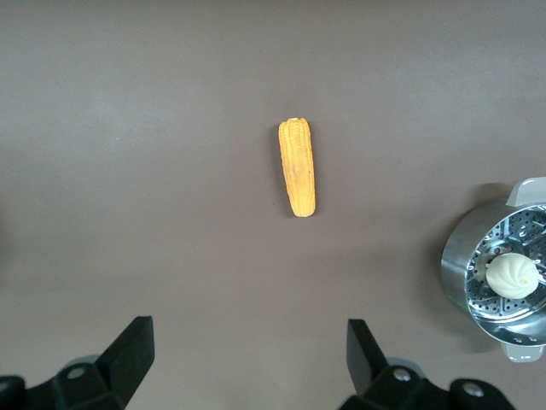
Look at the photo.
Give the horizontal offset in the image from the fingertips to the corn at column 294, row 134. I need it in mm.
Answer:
right by 44
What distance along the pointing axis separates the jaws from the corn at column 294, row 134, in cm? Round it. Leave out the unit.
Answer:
35
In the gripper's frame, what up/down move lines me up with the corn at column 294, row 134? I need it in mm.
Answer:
up by 128
